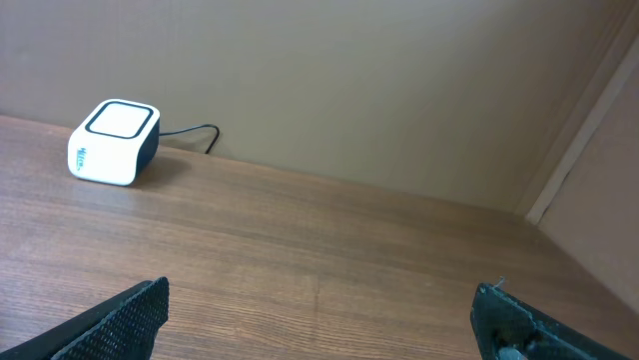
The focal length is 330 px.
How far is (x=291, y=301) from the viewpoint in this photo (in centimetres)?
34.0

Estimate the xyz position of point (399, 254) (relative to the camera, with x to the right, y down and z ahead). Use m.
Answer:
(0.120, 0.108, 0.466)

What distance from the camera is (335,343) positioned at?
0.306 metres

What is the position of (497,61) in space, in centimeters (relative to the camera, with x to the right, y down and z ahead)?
(32.3, -20.9, 57.2)

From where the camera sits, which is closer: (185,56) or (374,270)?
(374,270)

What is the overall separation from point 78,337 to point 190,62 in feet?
1.861

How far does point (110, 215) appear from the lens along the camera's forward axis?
39.7 centimetres

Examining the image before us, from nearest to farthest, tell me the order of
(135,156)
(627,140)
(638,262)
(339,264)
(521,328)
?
(521,328) < (339,264) < (135,156) < (638,262) < (627,140)

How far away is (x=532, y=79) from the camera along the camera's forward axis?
1.930ft

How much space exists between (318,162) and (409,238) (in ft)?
0.762

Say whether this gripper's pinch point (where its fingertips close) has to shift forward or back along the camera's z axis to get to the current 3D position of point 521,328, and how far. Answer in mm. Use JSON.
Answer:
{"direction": "back", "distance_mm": 23}

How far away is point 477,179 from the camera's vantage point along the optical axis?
671mm

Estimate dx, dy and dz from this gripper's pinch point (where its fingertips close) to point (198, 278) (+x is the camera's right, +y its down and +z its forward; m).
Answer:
(-0.124, 0.070, 0.245)

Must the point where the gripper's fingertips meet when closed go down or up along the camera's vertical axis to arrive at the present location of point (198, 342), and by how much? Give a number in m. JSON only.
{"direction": "down", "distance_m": 0.105}

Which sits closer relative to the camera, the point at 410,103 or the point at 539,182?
the point at 410,103

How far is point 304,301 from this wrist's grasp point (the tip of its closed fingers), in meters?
0.268

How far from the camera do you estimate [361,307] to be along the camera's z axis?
14.02 inches

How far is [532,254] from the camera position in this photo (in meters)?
0.557

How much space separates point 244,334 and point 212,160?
376 millimetres

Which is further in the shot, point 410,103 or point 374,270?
point 410,103

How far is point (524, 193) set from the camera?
0.689 meters

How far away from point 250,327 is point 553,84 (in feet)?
2.164

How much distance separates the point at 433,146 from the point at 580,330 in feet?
1.178

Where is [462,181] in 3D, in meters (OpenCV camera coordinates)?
(0.305, 0.005, 0.672)

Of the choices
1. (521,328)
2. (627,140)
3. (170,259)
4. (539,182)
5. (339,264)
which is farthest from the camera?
(539,182)

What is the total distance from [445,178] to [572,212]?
0.241m

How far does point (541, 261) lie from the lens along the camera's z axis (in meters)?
0.543
